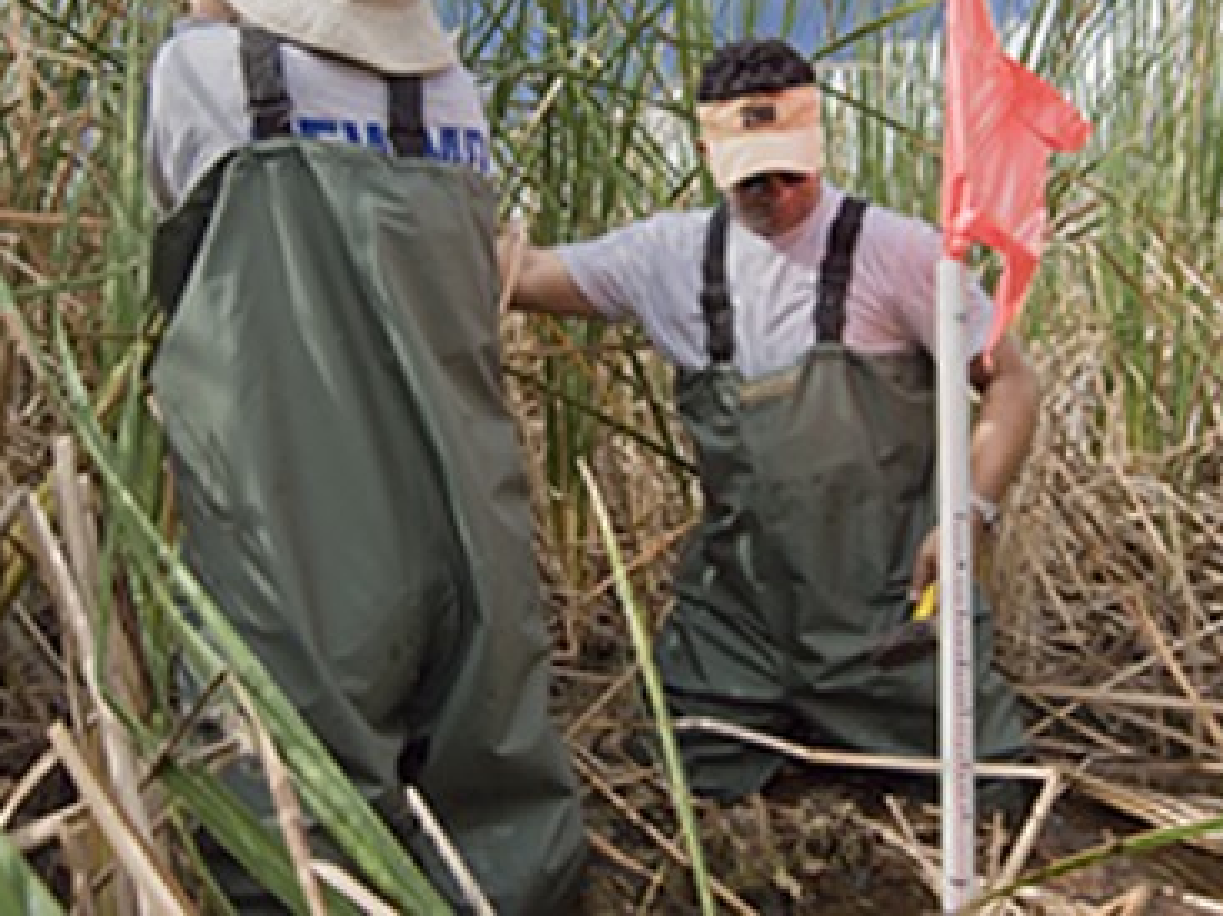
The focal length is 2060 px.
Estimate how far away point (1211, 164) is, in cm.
386.4
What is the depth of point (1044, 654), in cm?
355.1
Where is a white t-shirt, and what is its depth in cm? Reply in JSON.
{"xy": [774, 284], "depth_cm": 308.8}
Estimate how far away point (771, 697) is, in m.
3.124
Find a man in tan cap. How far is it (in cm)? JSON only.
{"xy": [798, 434], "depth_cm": 300.9}
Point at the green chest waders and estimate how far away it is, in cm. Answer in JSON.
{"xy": [811, 547], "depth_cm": 304.0}
